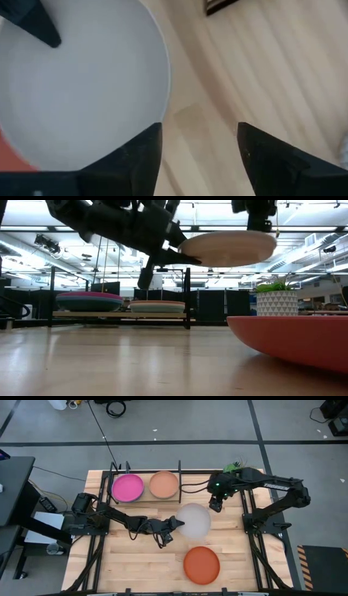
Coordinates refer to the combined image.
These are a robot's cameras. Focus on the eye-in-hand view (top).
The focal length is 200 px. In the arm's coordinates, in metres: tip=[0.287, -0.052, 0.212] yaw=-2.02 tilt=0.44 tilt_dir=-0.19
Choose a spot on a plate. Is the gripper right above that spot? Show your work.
Plate: at (81, 89)
Where the gripper would land: (206, 115)
Gap right in the image ~ -0.128 m
Gap up in the image ~ 0.030 m
Image right, in the arm's axes = (cos(yaw), sin(yaw)) = (cos(-2.02), sin(-2.02)) = (-0.434, -0.901)
Image up, in the arm's axes = (-sin(yaw), cos(yaw)) = (0.901, -0.434)
Move = gap right * image right + gap up * image up = -0.128 * (-0.434, -0.901) + 0.030 * (0.901, -0.434) = (0.083, 0.102) m
Target = tip + move = (0.287, -0.052) + (0.083, 0.102) = (0.370, 0.050) m
Length of the move = sqrt(0.083**2 + 0.102**2) = 0.132 m
Lined up (within 0.02 m)? 0.132 >= 0.02, so no
